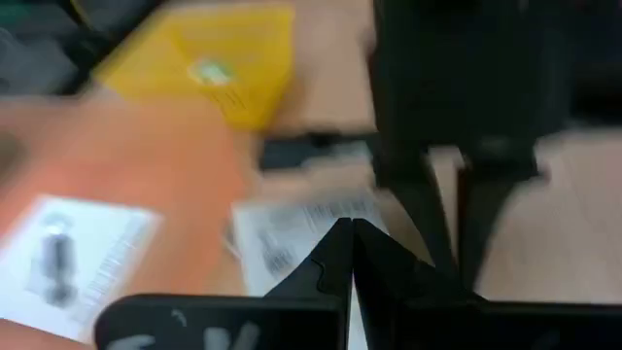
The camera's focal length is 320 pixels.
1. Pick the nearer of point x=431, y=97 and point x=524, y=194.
point x=431, y=97
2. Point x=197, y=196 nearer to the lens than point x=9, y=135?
yes
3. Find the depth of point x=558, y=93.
8.6 cm
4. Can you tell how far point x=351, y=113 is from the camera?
26.5 cm
